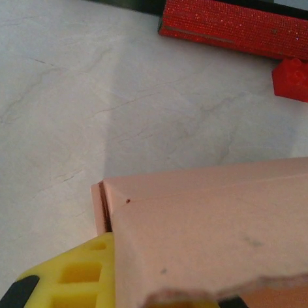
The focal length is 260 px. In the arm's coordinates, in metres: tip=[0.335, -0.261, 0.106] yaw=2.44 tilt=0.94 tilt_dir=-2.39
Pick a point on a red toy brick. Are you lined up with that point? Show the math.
Red toy brick: at (304, 83)
Going straight down, the gripper lands at: (98, 265)
Offset right in the image ≈ 0.187 m
Offset up in the image ≈ 0.155 m
Image right, in the arm's axes = (cos(yaw), sin(yaw)) = (cos(2.44), sin(2.44)) = (-0.764, 0.645)
Image up, in the arm's axes = (-sin(yaw), cos(yaw)) = (-0.645, -0.764)
Move = offset right × image right + offset up × image up = 0.187 × (-0.764, 0.645) + 0.155 × (-0.645, -0.764) = (-0.243, 0.002) m
Target = tip + move = (0.335, -0.261) + (-0.243, 0.002) = (0.092, -0.259) m
Distance to move = √((-0.243)² + 0.002²) = 0.243 m
Lined up (within 0.02 m)? 0.243 ≥ 0.02, so no
